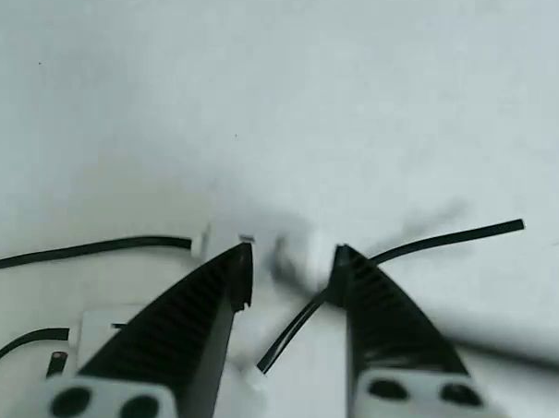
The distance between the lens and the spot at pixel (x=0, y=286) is 8.2 in.
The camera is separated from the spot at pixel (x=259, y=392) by 7.5 in.
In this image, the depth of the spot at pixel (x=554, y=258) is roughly 7.3 in.
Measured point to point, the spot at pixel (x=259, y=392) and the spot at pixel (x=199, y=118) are 5.3 in apart.
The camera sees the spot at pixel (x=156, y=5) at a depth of 8.8 in.
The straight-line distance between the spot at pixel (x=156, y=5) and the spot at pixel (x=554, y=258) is 9.1 in.
